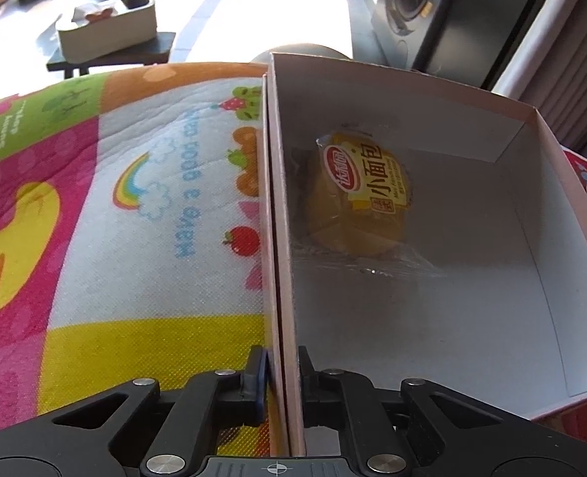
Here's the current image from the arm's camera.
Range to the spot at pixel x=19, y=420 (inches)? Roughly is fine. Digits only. 5
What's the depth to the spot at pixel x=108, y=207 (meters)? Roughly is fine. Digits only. 0.21
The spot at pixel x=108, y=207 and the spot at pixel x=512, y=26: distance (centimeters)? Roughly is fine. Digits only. 69
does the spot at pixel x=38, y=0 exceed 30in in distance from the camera yes
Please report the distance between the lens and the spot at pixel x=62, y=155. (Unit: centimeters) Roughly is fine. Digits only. 26
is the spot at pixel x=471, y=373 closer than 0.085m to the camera no
